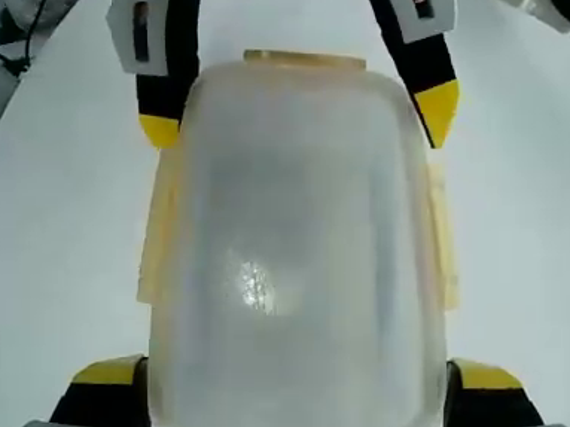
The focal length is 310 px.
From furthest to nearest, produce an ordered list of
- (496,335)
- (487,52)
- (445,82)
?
(487,52)
(496,335)
(445,82)

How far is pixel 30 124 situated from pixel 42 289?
159mm

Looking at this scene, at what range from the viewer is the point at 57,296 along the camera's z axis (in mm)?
162

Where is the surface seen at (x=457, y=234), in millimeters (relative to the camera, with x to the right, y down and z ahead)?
(118, 13, 193)

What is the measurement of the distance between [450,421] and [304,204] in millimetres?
98

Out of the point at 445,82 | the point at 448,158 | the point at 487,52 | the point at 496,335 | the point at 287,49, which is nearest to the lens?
the point at 445,82

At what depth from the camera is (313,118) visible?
0.143m

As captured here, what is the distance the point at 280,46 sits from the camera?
0.249 m

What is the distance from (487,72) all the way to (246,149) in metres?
0.296

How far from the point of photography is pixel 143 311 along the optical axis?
0.539 feet

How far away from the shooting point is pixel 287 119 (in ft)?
0.468

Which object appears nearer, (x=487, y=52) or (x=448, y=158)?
(x=448, y=158)

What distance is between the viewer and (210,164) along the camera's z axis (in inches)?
5.36

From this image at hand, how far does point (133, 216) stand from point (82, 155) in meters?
0.075

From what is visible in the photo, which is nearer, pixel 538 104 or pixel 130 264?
pixel 130 264

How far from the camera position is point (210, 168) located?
5.34 inches

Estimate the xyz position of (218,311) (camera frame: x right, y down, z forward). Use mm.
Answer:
(-26, 37, 115)

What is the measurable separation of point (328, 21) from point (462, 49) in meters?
0.152

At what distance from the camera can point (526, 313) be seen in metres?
0.174

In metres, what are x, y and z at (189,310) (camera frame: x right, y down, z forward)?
(-0.037, 0.037, 0.115)

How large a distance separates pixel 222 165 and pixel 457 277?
155 mm

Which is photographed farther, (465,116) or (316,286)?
(465,116)

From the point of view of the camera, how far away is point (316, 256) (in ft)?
0.404
